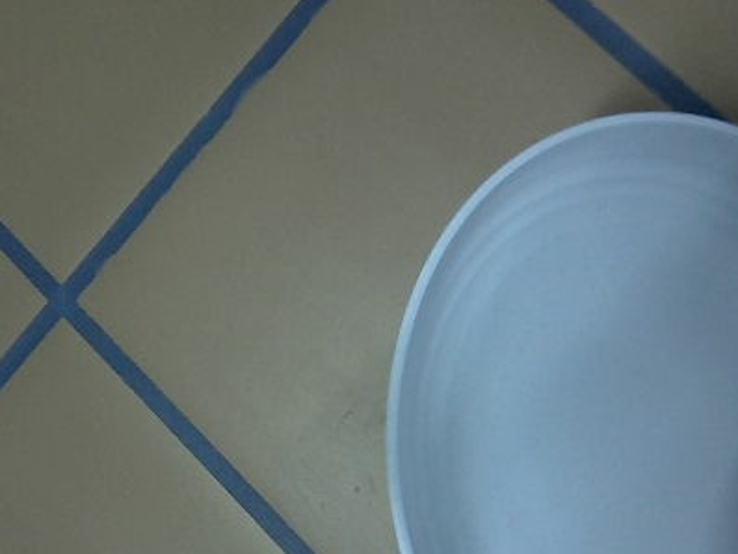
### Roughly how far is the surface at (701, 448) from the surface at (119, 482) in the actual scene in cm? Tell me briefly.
About 24.2cm, straight-line.

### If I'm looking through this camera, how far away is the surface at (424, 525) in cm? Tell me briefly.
Close to 23.6cm.

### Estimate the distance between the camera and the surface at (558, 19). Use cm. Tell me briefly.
Close to 33.9cm.

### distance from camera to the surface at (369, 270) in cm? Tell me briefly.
About 35.5cm from the camera.

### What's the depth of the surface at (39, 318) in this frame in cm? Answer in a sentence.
It's 38.7cm away.

